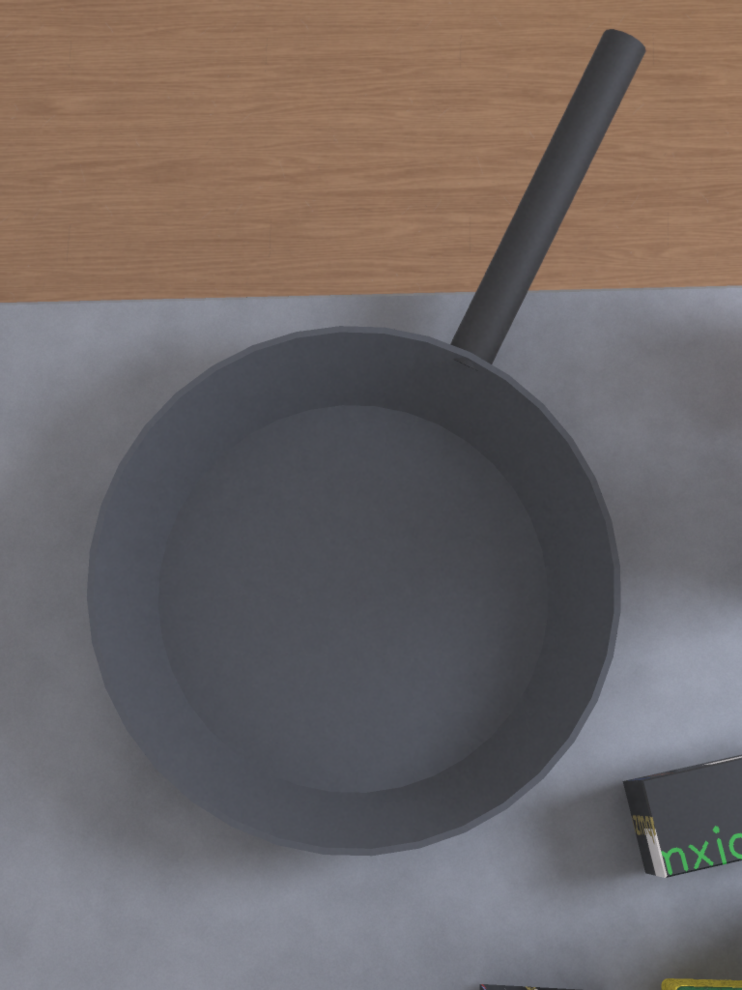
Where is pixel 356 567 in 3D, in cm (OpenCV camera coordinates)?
(-0.7, 3.5, 69.6)

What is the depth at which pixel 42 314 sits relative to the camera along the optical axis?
722 mm

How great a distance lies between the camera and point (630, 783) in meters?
0.67

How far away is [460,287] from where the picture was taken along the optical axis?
68.16 inches

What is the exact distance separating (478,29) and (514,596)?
1.27 metres

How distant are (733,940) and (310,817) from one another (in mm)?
204

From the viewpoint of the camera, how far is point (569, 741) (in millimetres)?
642

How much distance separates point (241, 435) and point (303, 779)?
16.7 centimetres

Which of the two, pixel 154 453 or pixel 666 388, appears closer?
pixel 154 453

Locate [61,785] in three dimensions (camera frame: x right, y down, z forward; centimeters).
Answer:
(-14.4, 13.5, 67.6)

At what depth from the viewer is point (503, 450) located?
0.70 meters

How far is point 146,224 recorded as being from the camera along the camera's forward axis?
1.74 m

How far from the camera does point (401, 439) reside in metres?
0.71

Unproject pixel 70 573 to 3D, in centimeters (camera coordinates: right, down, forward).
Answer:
(-14.4, 3.8, 69.6)

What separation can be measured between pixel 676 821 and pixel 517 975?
0.344ft

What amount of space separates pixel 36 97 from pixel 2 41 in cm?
8.6

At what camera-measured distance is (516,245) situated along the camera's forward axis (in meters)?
0.68

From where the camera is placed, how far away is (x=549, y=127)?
5.829 ft

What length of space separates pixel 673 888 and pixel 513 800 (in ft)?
0.33
